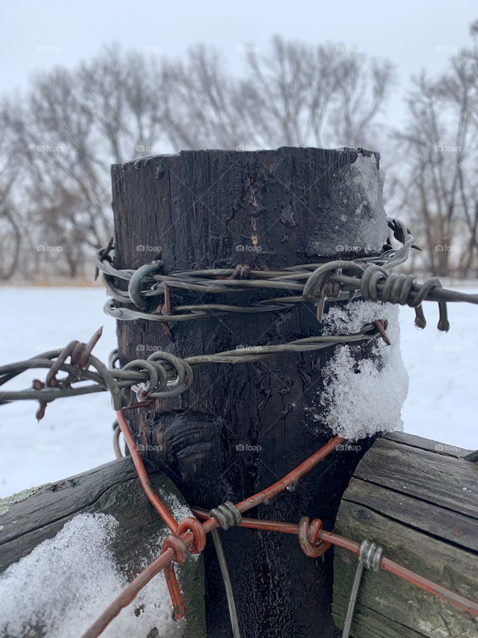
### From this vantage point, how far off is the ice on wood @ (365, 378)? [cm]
33.6

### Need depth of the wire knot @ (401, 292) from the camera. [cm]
26.2

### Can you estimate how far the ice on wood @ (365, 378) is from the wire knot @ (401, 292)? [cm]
8.9

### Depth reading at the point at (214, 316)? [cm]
32.0

